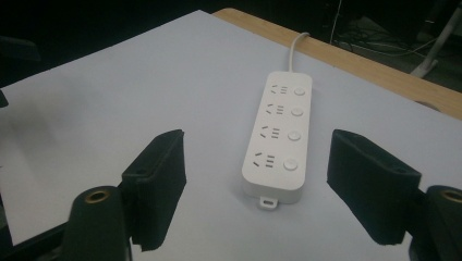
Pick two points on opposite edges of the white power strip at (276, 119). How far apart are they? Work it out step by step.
True size ≈ 6.6 cm
Opposite edges: (256, 116), (308, 124)
Size in pixels = sqrt((308 - 256)^2 + (124 - 116)^2) = 53 px
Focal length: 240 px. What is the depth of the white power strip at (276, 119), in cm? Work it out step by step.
Depth = focal length * true size / size in pixels = 240 * 6.6 / 53 = 29.9 cm
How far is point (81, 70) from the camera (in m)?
0.47
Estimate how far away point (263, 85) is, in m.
0.40
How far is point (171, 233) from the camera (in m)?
0.25
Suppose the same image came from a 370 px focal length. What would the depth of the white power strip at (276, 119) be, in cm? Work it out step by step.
Depth = focal length * true size / size in pixels = 370 * 6.6 / 53 = 46.1 cm
